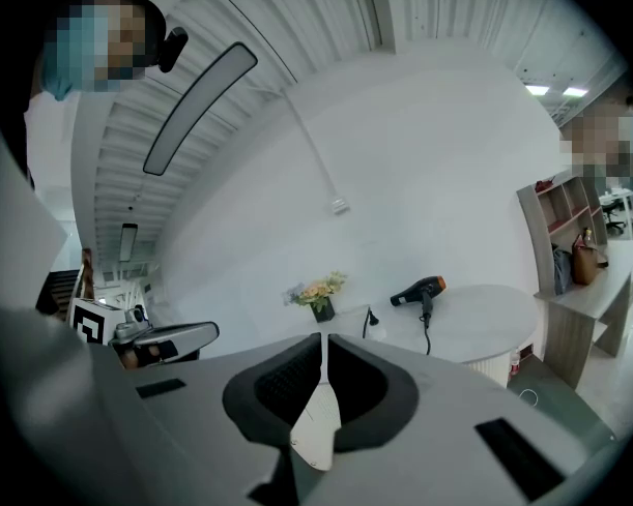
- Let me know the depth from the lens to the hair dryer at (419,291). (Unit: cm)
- 56.3 cm.
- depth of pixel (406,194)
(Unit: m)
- It's roughly 0.743 m from the lens.
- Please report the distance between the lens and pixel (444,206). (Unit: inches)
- Somewhere near 26.1 in.
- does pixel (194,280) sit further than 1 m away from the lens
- Yes
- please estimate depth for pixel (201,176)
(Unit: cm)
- Roughly 151.4 cm.
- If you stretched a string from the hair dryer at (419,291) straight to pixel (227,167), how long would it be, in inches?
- ~70.7 in
